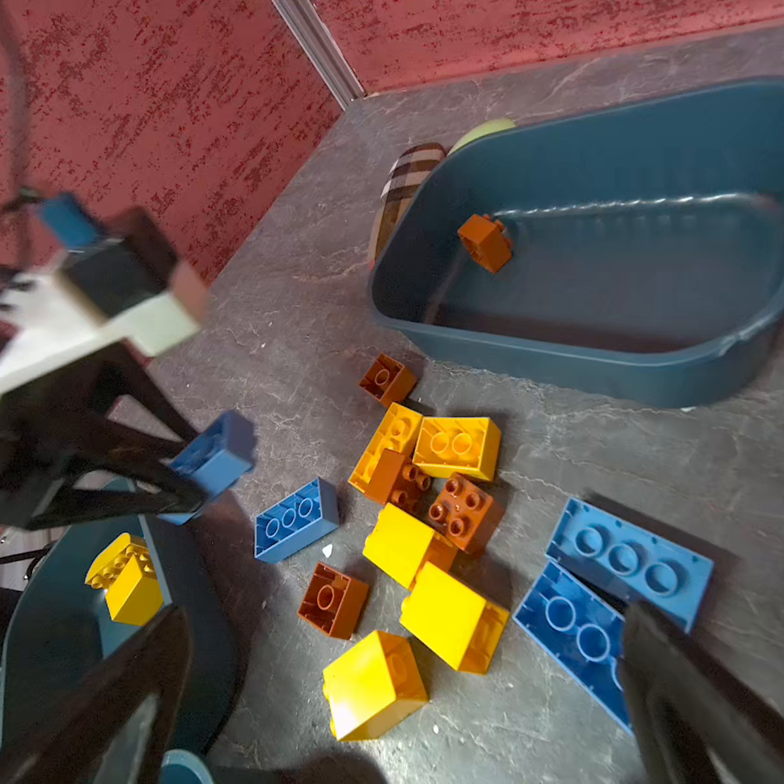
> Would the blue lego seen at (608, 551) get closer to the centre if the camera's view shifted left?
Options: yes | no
no
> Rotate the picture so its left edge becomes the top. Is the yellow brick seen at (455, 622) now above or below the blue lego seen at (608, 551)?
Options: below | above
above
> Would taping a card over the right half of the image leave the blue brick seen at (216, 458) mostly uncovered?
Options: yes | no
yes
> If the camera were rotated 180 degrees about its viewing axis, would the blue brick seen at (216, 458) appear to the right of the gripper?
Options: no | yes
yes
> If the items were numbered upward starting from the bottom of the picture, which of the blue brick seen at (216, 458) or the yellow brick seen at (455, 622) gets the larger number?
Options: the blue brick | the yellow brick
the blue brick
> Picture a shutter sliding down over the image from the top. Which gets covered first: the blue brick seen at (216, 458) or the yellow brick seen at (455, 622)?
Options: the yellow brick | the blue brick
the blue brick
